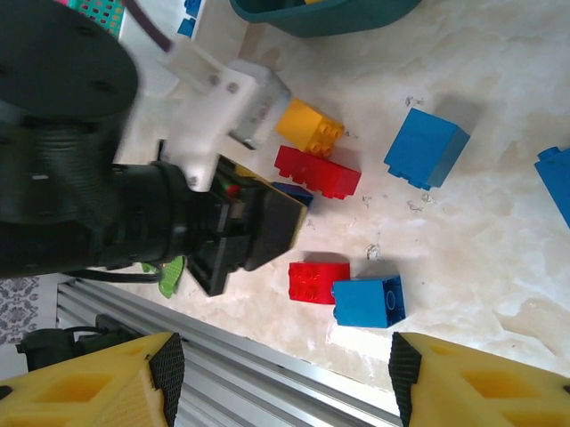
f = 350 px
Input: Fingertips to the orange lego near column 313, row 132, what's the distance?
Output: approx. 20cm
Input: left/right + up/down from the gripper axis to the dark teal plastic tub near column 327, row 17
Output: 3cm to the right, then 9cm up
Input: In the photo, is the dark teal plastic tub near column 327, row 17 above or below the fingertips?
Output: above
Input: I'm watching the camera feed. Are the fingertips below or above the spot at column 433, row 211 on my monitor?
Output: below
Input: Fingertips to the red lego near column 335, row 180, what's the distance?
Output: approx. 18cm
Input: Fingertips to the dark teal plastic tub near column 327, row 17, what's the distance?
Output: approx. 23cm
